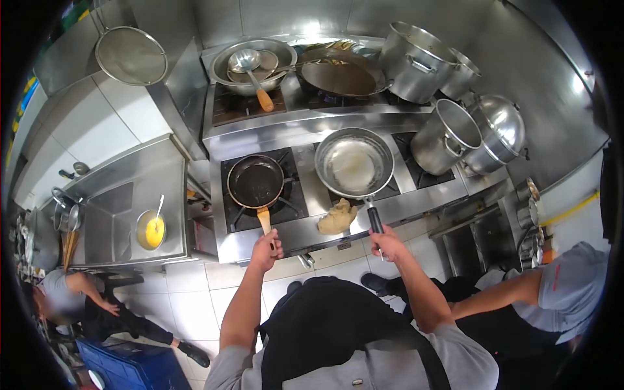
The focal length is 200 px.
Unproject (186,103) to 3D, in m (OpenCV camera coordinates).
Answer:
(-0.458, -0.329, 0.575)

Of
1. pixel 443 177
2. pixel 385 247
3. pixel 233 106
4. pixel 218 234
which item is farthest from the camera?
pixel 443 177

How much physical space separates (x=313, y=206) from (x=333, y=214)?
94mm

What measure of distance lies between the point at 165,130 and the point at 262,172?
889 mm

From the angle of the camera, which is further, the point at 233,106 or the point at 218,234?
the point at 233,106

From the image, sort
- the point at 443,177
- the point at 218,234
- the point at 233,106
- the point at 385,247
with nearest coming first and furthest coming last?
the point at 385,247, the point at 218,234, the point at 233,106, the point at 443,177

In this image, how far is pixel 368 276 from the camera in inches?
52.86

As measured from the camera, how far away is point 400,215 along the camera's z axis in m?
1.051

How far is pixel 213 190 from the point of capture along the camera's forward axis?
73.4 cm

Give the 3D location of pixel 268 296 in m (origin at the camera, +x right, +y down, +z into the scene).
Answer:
(-0.307, 0.736, 1.271)

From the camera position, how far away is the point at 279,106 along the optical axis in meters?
0.777

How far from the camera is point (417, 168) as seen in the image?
877 millimetres

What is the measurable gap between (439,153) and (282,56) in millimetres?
808

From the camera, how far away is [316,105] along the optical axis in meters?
0.831

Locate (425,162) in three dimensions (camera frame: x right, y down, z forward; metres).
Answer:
(0.533, -0.146, 0.819)

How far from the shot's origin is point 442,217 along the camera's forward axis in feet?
5.327

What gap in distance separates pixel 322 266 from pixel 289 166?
3.053ft

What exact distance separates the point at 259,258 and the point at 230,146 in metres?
0.536

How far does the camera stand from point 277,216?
70.7cm

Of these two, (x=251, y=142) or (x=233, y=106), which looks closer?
(x=233, y=106)

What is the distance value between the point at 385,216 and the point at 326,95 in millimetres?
710

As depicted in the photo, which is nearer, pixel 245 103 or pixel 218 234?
pixel 218 234

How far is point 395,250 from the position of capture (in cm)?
49.0
